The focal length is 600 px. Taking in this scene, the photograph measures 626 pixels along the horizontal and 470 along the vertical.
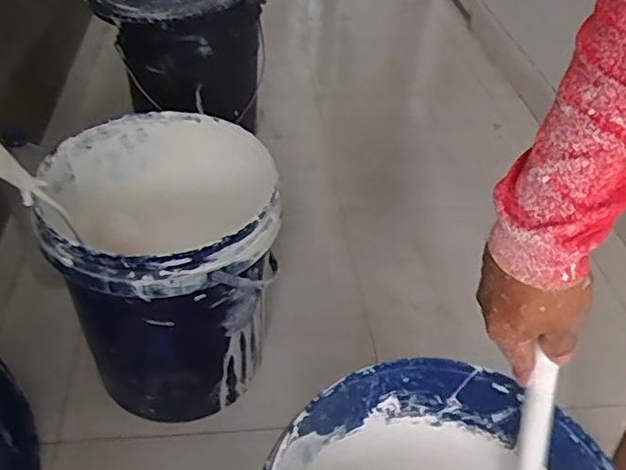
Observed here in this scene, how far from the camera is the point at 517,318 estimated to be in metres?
0.393

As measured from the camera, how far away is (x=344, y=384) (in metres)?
0.564

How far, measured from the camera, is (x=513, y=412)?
0.587 metres

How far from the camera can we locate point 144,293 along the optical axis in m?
0.683

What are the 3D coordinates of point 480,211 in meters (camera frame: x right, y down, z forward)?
(0.375, -0.052, 1.347)

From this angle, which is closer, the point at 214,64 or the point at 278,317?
the point at 278,317

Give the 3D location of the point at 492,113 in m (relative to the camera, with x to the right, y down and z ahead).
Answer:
(0.581, -0.393, 1.945)

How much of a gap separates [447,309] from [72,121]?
1023mm

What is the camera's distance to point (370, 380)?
1.903 ft

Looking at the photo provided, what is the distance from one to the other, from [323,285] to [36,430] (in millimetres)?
526

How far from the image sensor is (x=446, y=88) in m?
1.971

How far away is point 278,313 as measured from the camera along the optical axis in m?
1.064

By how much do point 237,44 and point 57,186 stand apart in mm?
509

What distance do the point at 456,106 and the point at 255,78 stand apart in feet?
3.021

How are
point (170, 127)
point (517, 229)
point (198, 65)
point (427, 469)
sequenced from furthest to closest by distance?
point (198, 65) > point (170, 127) > point (427, 469) > point (517, 229)

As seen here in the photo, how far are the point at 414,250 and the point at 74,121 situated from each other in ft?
2.966

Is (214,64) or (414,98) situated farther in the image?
(414,98)

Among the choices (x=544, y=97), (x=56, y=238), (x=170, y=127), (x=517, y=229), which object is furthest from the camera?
(x=544, y=97)

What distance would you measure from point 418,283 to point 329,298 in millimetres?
188

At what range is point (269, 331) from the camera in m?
1.035

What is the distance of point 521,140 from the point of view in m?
1.910

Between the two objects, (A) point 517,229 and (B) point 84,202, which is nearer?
(A) point 517,229

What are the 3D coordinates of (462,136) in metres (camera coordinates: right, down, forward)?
(0.477, -0.312, 1.918)
